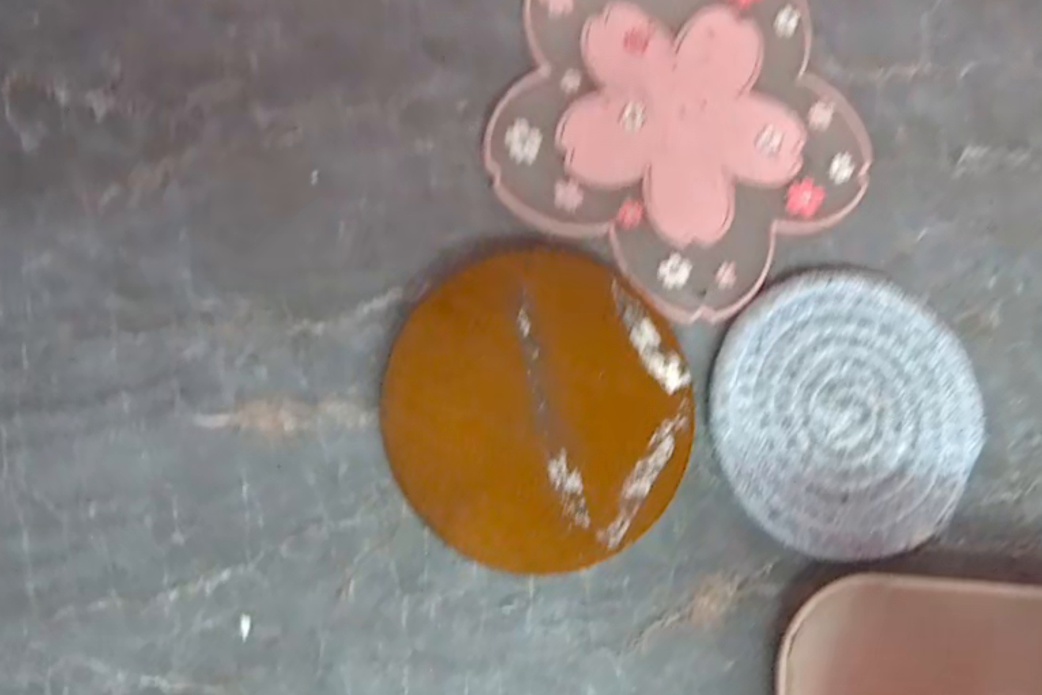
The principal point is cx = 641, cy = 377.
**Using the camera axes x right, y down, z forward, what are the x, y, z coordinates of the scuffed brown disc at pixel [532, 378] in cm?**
-3.6, -0.1, 32.3

